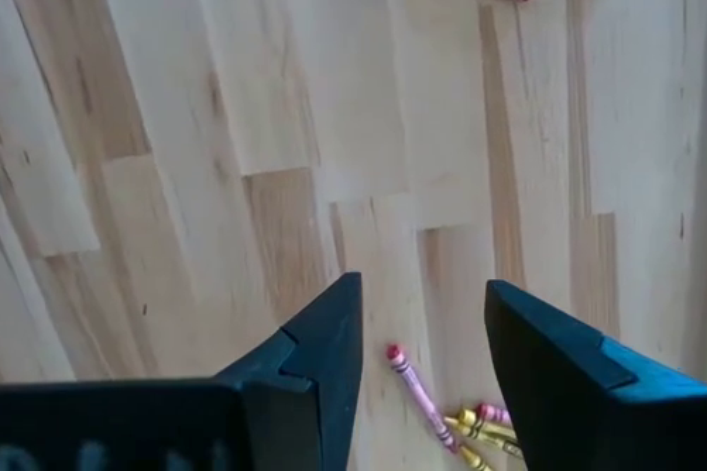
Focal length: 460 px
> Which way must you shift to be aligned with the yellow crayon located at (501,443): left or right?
right
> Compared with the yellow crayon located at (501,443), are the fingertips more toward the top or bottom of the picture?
top
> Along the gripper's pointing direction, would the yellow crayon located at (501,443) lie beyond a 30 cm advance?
no
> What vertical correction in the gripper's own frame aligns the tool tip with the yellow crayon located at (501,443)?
down by 19.3 cm
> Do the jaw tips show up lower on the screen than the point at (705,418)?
no
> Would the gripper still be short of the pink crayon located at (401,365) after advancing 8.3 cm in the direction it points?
yes
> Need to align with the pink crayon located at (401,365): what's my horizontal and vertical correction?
left by 0.5 cm, down by 13.2 cm
